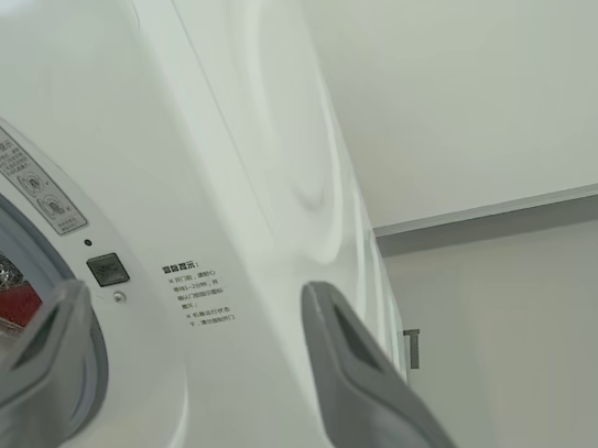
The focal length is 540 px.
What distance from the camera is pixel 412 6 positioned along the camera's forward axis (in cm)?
78.6

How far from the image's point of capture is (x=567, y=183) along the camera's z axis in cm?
90.8

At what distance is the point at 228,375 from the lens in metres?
0.326

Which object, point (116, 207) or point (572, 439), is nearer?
point (116, 207)

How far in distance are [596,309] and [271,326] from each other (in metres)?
0.647

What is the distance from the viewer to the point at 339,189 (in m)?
0.601

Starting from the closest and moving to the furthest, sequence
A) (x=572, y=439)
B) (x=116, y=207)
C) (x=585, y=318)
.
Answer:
1. (x=116, y=207)
2. (x=572, y=439)
3. (x=585, y=318)

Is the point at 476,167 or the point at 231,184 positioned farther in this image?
the point at 476,167

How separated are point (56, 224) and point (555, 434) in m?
0.607

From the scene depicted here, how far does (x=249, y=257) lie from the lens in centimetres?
28.8

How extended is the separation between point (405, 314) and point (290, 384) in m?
0.604

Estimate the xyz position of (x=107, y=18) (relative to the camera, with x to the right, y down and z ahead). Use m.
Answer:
(-0.080, -0.086, 0.226)

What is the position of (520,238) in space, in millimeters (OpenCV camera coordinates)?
(353, 27, 994)

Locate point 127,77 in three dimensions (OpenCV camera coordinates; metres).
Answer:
(-0.075, -0.065, 0.238)

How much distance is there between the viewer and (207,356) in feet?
1.045

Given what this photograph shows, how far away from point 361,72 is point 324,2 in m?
0.107

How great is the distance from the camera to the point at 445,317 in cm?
87.3

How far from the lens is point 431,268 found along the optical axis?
0.991 metres

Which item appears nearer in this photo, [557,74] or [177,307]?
[177,307]

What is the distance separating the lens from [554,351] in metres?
0.765

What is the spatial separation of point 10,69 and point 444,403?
66.1cm

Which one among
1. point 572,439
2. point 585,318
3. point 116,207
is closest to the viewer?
point 116,207

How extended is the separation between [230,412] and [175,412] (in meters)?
0.046
